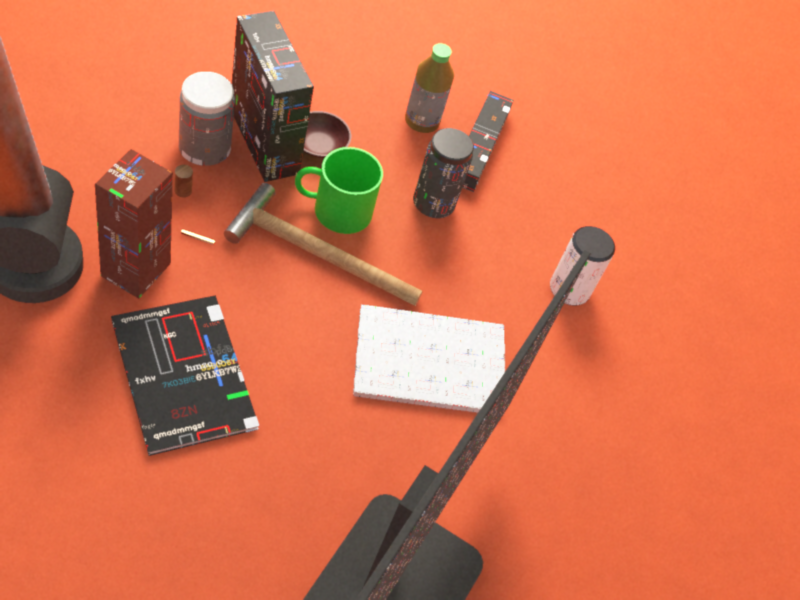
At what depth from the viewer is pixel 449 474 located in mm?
1062

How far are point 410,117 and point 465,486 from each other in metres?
0.656

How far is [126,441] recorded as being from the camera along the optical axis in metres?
1.466

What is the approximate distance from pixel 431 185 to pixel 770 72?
815mm

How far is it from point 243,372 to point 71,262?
11.25 inches

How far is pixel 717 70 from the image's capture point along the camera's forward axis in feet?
6.890

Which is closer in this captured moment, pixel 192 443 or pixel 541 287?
pixel 192 443

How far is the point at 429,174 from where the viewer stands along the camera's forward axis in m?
1.699

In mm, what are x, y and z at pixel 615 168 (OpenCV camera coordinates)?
(367, -224, 1908)

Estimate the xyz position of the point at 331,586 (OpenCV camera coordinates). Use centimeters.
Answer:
(-8.5, 35.7, 139.6)

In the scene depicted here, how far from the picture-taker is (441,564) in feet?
4.720

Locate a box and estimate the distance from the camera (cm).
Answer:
[270, 95], 161.6 cm

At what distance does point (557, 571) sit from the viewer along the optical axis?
147.3 centimetres

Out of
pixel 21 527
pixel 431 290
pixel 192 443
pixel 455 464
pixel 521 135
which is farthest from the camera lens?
pixel 521 135

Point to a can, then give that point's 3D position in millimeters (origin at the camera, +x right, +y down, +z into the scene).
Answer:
[593, 266], at (283, -49, 1638)

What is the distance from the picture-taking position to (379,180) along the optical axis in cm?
167.0

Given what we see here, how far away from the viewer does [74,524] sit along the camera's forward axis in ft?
4.566

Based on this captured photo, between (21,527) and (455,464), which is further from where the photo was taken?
(21,527)

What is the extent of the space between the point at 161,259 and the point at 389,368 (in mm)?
359
